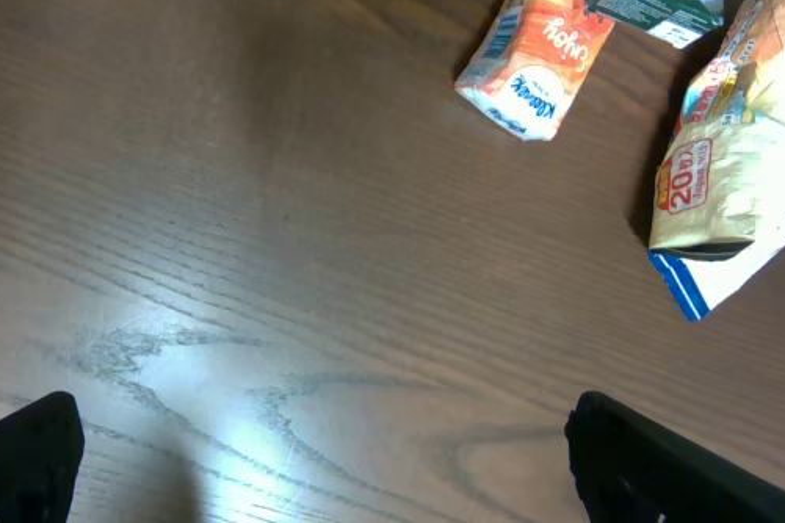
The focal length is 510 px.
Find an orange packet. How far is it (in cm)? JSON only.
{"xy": [524, 75], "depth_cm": 24.4}
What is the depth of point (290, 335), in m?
0.288
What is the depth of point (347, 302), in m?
0.289
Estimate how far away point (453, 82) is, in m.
0.276
